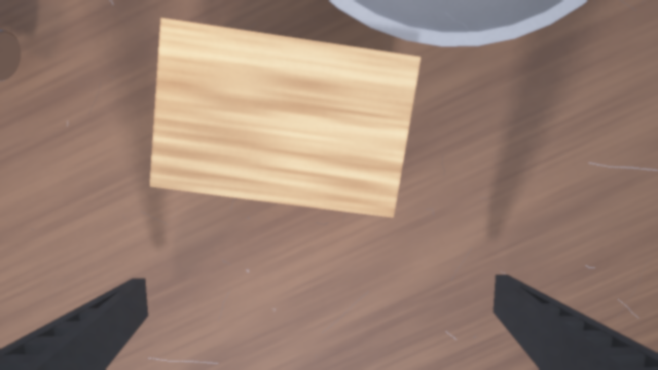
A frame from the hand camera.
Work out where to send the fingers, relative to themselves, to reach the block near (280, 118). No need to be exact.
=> 1 centimeter to the left; 5 centimeters up; 2 centimeters back
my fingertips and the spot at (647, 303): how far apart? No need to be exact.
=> 11 centimeters
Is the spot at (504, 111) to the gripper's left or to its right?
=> right
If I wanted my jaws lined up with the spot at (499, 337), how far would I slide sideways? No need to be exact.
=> 6 centimeters to the right
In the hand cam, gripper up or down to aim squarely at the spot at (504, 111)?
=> up
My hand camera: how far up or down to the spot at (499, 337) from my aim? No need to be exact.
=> 2 centimeters down
